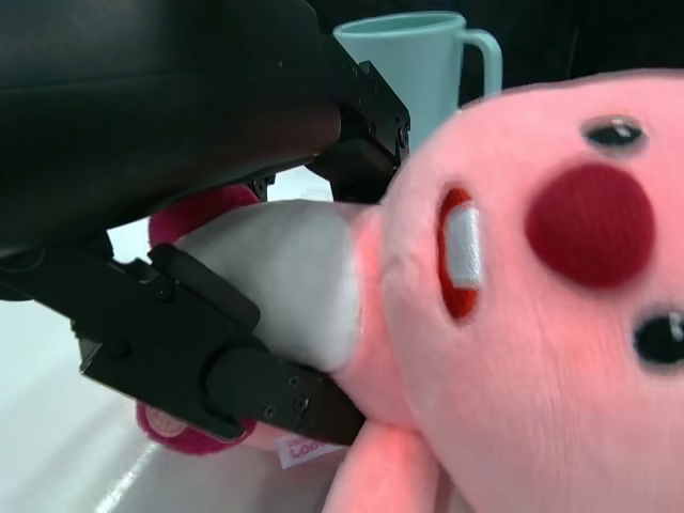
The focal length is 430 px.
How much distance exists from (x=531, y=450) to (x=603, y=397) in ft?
0.045

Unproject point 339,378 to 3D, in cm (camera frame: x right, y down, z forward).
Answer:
(-0.2, 2.6, 9.1)

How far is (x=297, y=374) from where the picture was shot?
0.088 meters

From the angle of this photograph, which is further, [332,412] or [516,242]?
[332,412]

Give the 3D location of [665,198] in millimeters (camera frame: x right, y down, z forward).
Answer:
(47, -9, 62)

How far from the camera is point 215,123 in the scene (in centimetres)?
6.8

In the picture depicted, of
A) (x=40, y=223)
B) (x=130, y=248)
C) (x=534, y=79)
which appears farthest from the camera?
(x=534, y=79)

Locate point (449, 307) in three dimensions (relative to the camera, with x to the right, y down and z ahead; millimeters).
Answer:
(18, 9, 75)

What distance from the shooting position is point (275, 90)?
0.077 metres

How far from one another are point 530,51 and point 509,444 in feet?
2.055

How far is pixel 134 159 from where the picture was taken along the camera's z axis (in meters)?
0.061

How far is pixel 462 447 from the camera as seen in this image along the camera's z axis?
7.4 centimetres

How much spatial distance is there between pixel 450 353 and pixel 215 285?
4.6cm

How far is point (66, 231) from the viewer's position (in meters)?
0.062

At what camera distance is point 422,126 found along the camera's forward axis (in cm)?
25.5

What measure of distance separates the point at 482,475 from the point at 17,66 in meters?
0.089

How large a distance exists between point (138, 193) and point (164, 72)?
1.8 centimetres

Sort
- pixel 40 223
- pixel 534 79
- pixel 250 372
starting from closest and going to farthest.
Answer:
pixel 40 223, pixel 250 372, pixel 534 79

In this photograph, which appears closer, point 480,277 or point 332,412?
point 480,277

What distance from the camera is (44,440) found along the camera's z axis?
147 mm

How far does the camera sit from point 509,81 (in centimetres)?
59.8

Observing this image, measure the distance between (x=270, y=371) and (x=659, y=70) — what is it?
708 millimetres

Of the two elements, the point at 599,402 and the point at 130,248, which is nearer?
the point at 599,402
